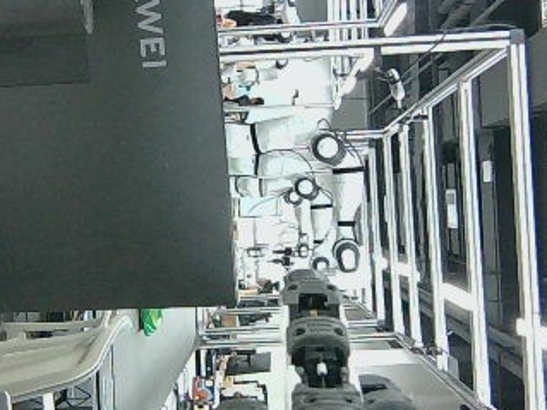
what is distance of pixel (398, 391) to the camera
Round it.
20 cm
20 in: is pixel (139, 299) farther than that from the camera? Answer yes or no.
yes
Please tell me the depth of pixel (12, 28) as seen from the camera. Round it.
55 cm
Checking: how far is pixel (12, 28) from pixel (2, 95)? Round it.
10 cm
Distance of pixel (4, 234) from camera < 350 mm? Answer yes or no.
no
